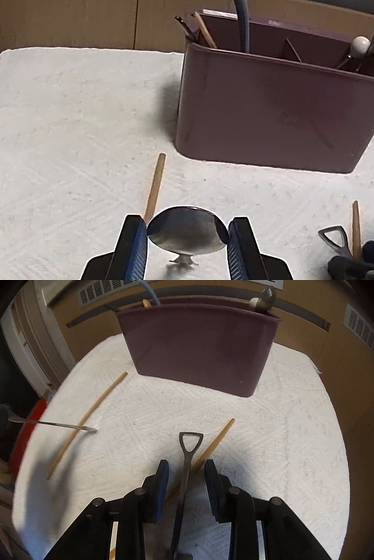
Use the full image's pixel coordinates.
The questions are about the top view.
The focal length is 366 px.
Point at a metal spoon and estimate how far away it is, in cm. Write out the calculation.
Location: (187, 239)
Edges: (160, 248), (216, 215)
Apparent span = sqrt((216 - 160)**2 + (248 - 215)**2) = 65 px
Real span ~ 2.5 cm
Depth = focal length * real span / apparent span = 366 * 2.5 / 65 = 14.1 cm
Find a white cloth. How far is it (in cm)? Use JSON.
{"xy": [41, 168], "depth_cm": 28.0}
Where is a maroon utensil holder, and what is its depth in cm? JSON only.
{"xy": [279, 108], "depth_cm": 28.3}
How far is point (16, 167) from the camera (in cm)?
27.6
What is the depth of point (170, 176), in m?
0.297
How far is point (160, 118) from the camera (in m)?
0.359
